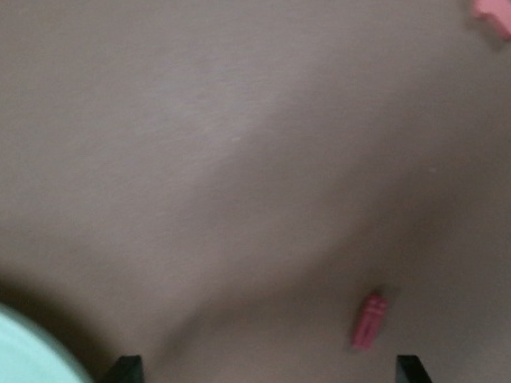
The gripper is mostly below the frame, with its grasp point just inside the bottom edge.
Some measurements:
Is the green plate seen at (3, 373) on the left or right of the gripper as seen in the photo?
left
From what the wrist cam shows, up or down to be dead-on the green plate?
down
